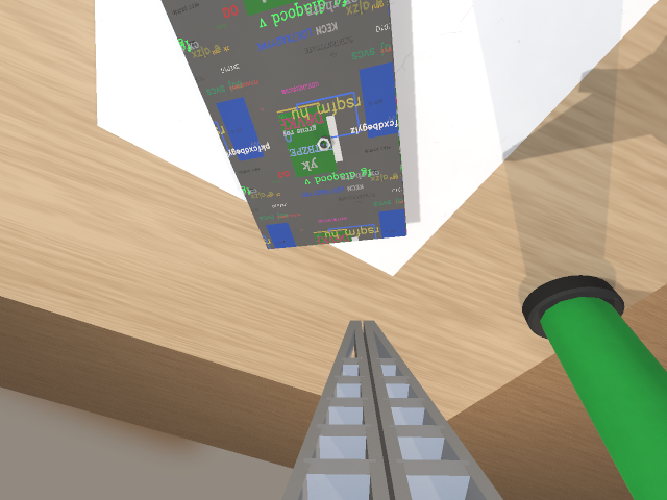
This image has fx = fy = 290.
Q: What's the camera's distance to the nut at pixel [322, 147]?
A: approx. 231mm
Q: What's the camera's distance to the book at pixel [296, 100]?
A: approx. 216mm
Q: What's the camera's distance to the surface at [479, 148]?
A: approx. 244mm
Q: What's the camera's distance to the surface at [439, 4]?
A: approx. 193mm
Q: What's the camera's distance to the surface at [171, 35]?
A: approx. 225mm
